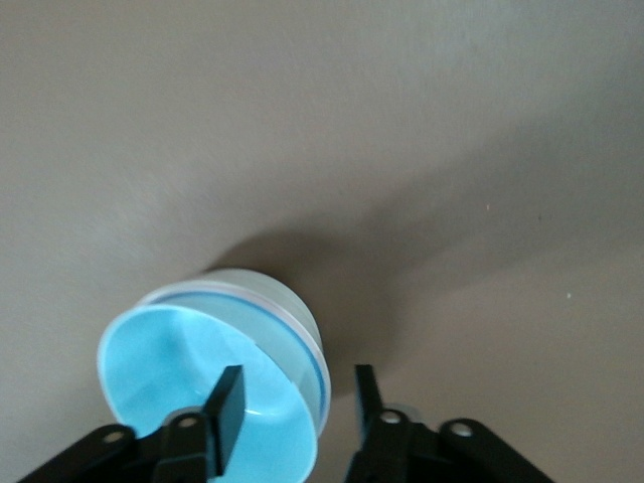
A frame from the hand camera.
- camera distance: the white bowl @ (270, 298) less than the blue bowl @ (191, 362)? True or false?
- True.
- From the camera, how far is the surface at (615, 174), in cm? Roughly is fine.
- 19cm.
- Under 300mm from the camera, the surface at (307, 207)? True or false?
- True.
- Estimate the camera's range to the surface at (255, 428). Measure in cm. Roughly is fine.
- 23cm.
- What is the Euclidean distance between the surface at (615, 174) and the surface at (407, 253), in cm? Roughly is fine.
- 11cm.
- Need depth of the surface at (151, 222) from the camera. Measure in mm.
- 230mm.
